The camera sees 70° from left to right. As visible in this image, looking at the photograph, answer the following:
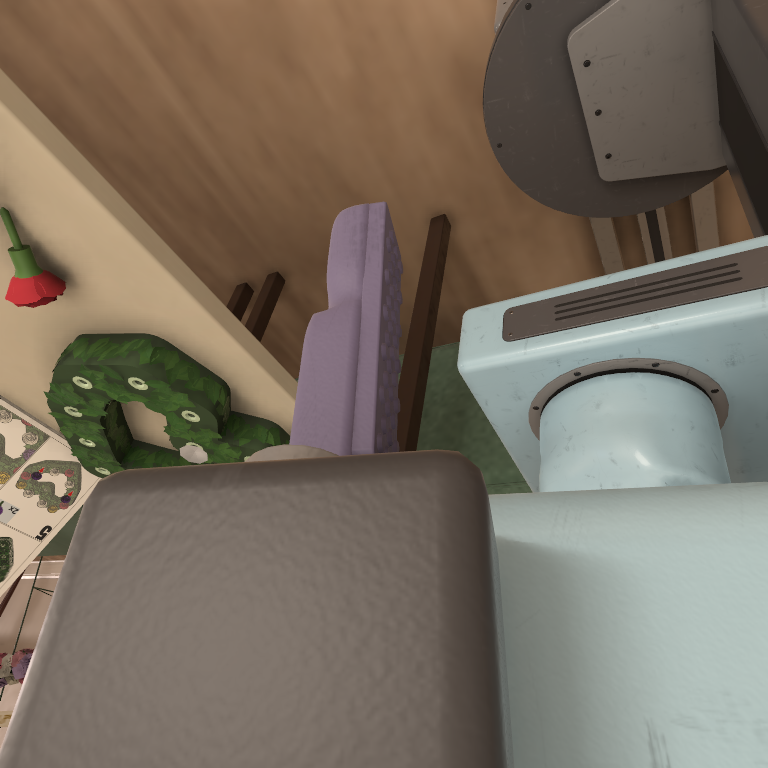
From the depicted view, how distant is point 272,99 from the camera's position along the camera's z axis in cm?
118.6

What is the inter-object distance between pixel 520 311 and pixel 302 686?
1.601 ft

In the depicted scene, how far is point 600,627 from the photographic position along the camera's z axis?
4.9cm

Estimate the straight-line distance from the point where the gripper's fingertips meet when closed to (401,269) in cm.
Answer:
0.8

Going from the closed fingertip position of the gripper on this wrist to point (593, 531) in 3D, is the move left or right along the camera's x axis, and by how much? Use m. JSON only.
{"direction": "right", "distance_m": 0.017}

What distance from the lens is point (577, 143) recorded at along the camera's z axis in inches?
35.45

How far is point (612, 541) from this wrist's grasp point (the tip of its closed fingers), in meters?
0.080

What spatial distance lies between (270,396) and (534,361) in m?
0.312

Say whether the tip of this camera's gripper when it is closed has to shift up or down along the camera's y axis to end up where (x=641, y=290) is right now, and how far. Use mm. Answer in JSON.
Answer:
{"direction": "up", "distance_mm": 43}

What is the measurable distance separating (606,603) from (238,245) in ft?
5.214

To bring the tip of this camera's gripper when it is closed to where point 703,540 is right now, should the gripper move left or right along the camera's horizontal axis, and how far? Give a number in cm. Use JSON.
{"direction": "right", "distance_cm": 2.6}

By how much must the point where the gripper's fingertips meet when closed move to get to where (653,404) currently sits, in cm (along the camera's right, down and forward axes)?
(20.6, 4.8, 31.3)

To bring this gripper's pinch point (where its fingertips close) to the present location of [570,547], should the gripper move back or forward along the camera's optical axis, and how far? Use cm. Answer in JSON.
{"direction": "back", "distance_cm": 6.2}

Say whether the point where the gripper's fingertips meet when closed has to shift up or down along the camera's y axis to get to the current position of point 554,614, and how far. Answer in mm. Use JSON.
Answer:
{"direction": "down", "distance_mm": 53}

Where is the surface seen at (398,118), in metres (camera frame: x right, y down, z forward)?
(0.031, -0.564, 1.172)

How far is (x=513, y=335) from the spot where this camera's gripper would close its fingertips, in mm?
383

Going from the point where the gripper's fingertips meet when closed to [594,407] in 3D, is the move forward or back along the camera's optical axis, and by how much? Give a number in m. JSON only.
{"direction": "forward", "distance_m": 0.329}

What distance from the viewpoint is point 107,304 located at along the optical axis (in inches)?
21.94

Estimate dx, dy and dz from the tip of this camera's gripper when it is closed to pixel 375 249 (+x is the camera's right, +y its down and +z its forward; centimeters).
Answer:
(-0.4, 0.7, -1.3)

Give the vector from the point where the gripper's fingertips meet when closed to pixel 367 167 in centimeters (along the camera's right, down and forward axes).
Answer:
(-4.1, -46.8, 116.0)
